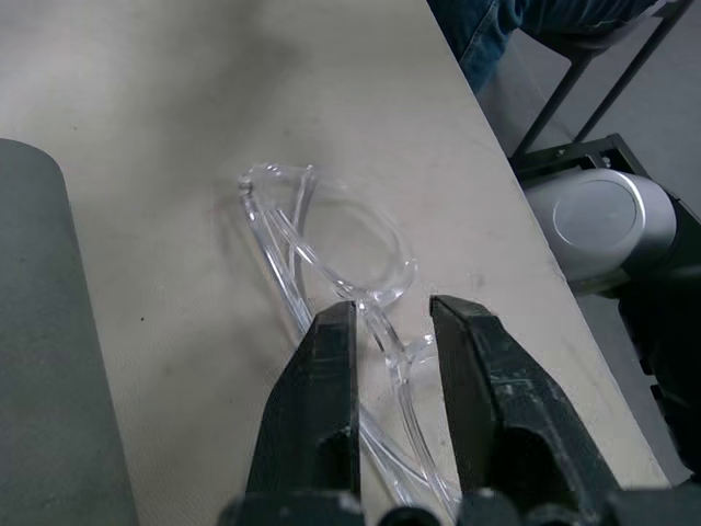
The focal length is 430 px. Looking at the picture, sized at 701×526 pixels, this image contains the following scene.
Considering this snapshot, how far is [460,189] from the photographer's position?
0.537 feet

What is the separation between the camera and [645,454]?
133 mm

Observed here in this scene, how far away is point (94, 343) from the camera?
4.23 inches

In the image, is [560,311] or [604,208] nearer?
[560,311]

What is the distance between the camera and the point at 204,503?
0.351 feet

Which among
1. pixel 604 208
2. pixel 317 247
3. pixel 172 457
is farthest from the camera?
pixel 604 208

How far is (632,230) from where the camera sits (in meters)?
0.293

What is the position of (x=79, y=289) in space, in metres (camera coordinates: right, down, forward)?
(-0.068, 0.006, 0.106)

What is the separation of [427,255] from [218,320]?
0.234 ft

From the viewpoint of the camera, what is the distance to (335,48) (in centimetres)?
18.3

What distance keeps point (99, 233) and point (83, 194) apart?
0.62 inches

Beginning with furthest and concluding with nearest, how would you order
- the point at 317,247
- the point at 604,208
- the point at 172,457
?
the point at 604,208 > the point at 317,247 > the point at 172,457

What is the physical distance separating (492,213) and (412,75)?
7.2cm

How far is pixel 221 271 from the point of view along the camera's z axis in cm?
13.4

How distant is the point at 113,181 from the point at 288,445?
11.7 centimetres

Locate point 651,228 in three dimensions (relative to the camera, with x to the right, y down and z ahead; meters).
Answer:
(0.201, -0.024, 0.288)

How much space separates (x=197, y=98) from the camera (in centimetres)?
15.9

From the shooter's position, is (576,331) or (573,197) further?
(573,197)

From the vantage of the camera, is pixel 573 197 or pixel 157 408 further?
pixel 573 197

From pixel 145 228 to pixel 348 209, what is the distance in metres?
0.066

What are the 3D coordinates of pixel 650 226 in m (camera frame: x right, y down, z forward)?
(0.201, -0.026, 0.289)

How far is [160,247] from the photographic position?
0.440 ft

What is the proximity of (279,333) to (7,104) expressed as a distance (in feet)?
0.404
